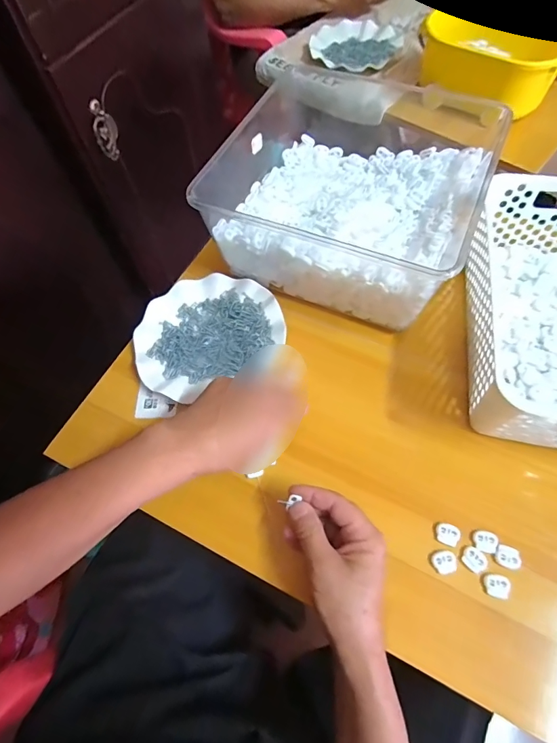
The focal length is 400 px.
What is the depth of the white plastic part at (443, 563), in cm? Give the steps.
Edges: (429, 561), (458, 561)
Physical span ≈ 2.7 cm
Span in pixels = 458 − 429 = 29 px
Depth = focal length × physical span / span in pixels = 400 × 2.7 / 29 = 37.2 cm
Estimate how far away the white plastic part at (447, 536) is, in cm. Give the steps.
Edges: (434, 535), (461, 535)
Physical span ≈ 2.6 cm
Span in pixels = 461 − 434 = 27 px
Depth = focal length × physical span / span in pixels = 400 × 2.6 / 27 = 38.5 cm
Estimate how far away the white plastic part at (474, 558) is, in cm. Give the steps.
Edges: (462, 551), (487, 568)
Physical span ≈ 2.8 cm
Span in pixels = √((487 − 462)² + (568 − 551)²) = 30 px
Depth = focal length × physical span / span in pixels = 400 × 2.8 / 30 = 37.3 cm
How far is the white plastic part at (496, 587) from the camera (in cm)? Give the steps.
Edges: (482, 584), (511, 584)
Physical span ≈ 2.7 cm
Span in pixels = 511 − 482 = 29 px
Depth = focal length × physical span / span in pixels = 400 × 2.7 / 29 = 37.2 cm
